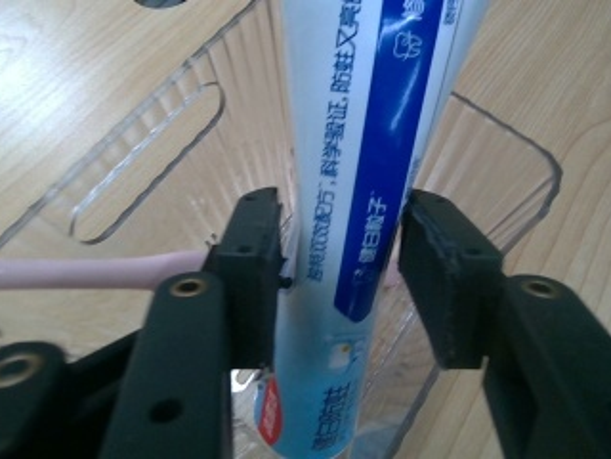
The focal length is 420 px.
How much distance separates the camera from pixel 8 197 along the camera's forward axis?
8.74 inches

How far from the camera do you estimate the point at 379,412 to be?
0.570 feet

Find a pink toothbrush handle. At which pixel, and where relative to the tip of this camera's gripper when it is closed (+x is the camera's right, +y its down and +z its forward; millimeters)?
(83, 274), offset (-63, 8, -16)

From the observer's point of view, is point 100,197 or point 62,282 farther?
point 100,197

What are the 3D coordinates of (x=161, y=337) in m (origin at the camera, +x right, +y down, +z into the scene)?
(-0.022, 0.016, 0.063)

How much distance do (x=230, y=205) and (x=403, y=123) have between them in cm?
15.1

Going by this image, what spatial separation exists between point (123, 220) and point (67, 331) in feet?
0.191

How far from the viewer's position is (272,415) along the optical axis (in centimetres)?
11.7

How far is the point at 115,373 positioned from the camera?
0.069 metres

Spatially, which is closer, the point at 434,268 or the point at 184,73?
the point at 434,268

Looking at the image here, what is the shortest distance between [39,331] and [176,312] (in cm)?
16.4

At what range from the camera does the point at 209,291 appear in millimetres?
74

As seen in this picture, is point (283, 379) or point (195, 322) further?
point (283, 379)

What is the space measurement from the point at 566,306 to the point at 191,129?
8.33 inches

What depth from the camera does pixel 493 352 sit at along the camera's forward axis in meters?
0.076

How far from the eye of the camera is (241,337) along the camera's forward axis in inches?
3.19

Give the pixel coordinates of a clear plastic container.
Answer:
(147,134)

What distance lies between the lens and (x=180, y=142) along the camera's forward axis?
0.763 feet

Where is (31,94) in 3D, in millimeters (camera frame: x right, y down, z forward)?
(-164, -81, 250)
